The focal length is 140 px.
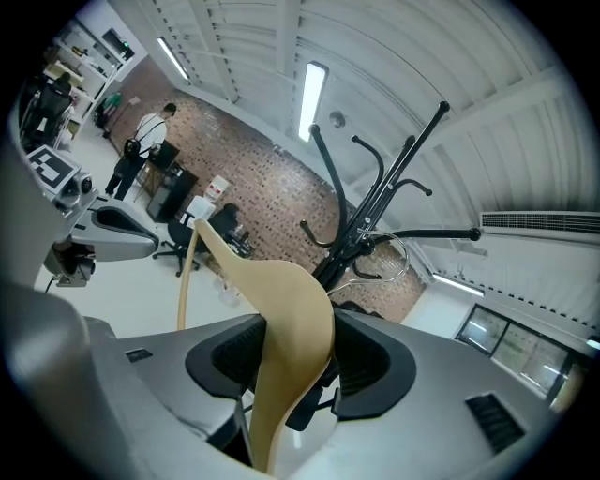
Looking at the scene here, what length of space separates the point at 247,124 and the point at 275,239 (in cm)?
282.9

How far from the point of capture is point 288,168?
284.0 cm

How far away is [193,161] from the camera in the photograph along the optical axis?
8.491ft

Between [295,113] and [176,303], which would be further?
[295,113]

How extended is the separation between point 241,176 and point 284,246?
175.2cm

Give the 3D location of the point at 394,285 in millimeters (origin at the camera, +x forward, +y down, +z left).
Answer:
(3344, 1254, -2679)

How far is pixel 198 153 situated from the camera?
8.487 feet

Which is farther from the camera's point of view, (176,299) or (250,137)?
(250,137)

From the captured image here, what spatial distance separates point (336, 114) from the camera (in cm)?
134.3

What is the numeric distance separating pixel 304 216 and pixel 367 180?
57.10 inches

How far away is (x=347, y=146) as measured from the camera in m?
2.307

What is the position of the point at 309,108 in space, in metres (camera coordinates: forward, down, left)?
(1.349, -1.603, -0.160)

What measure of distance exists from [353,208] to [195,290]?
339.2 centimetres

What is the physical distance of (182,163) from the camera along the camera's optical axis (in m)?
2.542

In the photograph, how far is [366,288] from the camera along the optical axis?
3.227m

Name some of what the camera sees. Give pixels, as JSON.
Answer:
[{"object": "wire hook", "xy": [388, 255]}]

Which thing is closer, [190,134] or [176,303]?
[176,303]

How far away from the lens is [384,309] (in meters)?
3.383
